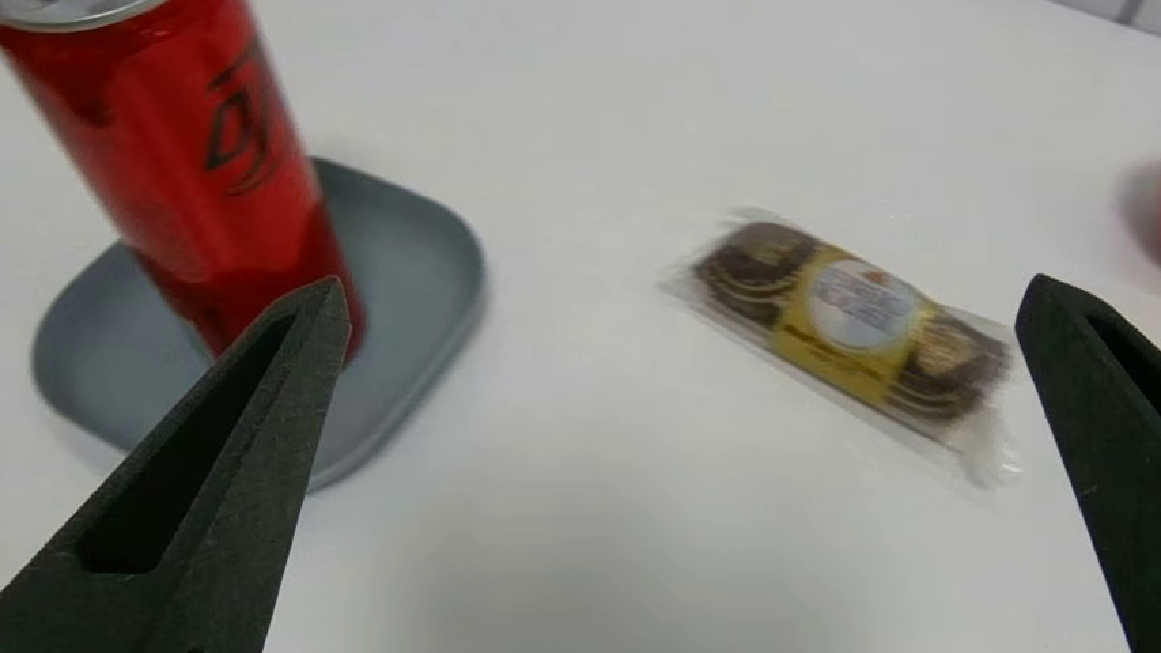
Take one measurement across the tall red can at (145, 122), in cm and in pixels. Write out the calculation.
Real span ≈ 5.2 cm
Endpoints: (70, 157), (269, 66)
Span in pixels = √((269 − 70)² + (157 − 66)²) = 219 px
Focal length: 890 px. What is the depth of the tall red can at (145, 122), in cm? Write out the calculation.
Depth = focal length × real span ÷ span in pixels = 890 × 5.2 ÷ 219 = 21.1 cm
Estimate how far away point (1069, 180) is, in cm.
37.9
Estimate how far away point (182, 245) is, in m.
0.236
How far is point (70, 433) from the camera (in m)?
0.297
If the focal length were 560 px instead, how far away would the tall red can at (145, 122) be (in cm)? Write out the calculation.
Depth = focal length × real span ÷ span in pixels = 560 × 5.2 ÷ 219 = 13.3 cm
